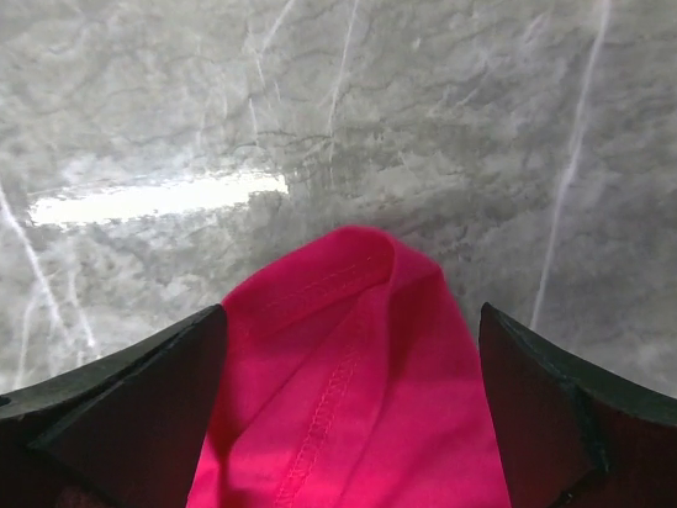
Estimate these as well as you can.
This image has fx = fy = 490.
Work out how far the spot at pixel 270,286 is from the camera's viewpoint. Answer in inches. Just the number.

6.2

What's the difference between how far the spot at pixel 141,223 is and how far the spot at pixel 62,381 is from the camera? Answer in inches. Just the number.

2.8

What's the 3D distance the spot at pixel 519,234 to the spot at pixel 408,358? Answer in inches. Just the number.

2.1

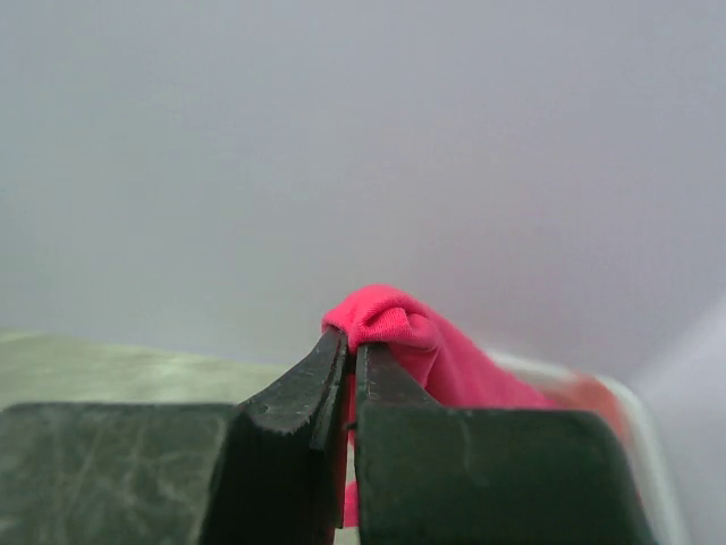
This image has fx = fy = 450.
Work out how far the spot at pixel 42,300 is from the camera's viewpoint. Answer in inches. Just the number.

24.5

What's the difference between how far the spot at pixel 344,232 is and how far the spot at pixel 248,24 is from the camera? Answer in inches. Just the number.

5.9

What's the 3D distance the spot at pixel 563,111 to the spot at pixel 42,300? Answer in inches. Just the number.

27.5

